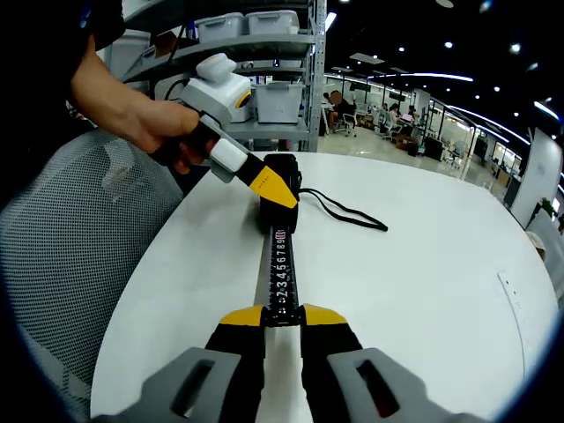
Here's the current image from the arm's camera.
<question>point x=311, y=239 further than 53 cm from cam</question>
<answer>no</answer>
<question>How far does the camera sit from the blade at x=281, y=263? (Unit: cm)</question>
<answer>15.1 cm</answer>
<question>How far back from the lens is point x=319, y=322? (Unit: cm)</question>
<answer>8.1 cm</answer>
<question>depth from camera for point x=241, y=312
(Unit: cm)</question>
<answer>8.9 cm</answer>
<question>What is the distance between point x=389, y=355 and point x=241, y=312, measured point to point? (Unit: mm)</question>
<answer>139 mm</answer>
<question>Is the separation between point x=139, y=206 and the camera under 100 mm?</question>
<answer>no</answer>
